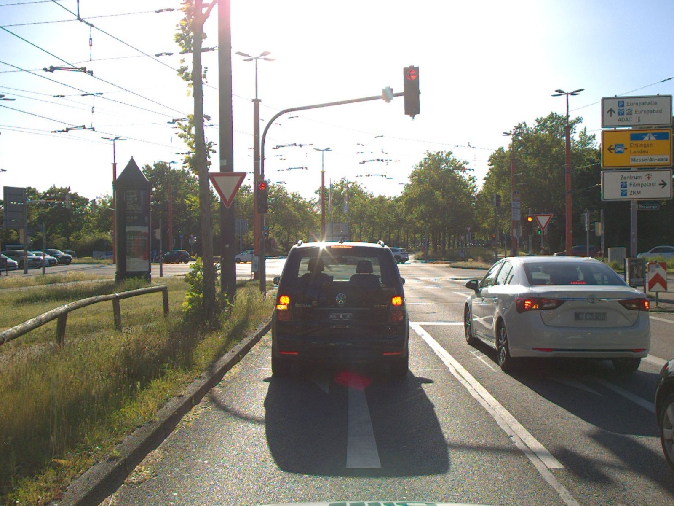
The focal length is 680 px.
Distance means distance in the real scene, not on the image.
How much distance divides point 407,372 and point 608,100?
17.5 m

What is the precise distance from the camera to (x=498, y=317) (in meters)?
9.38

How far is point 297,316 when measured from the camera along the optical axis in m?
8.03

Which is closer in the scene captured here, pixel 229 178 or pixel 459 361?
pixel 459 361

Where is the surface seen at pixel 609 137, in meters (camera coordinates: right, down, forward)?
(8.99, -3.62, 22.29)

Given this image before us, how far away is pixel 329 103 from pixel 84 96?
29.8ft

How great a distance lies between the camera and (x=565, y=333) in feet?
26.5

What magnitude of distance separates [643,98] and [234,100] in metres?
14.4

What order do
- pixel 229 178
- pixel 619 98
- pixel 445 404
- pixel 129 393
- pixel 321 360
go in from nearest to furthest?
1. pixel 129 393
2. pixel 445 404
3. pixel 321 360
4. pixel 229 178
5. pixel 619 98

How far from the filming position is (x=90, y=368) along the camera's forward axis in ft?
21.3

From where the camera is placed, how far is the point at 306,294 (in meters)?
8.03

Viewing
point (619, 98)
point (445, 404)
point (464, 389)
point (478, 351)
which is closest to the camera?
point (445, 404)

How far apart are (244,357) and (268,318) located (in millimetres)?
4389

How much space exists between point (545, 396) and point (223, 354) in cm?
426

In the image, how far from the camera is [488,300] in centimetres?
1014

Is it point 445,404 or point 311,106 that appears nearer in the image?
point 445,404

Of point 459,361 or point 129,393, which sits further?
point 459,361

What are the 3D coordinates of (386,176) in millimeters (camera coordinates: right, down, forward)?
(2682, -3926, 36507)

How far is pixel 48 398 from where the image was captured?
18.3ft

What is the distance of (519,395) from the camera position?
24.2ft

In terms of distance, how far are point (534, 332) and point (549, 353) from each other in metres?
0.29

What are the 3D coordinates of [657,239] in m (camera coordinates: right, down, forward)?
(32.61, -1.34, 68.77)

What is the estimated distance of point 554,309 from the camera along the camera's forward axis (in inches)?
321
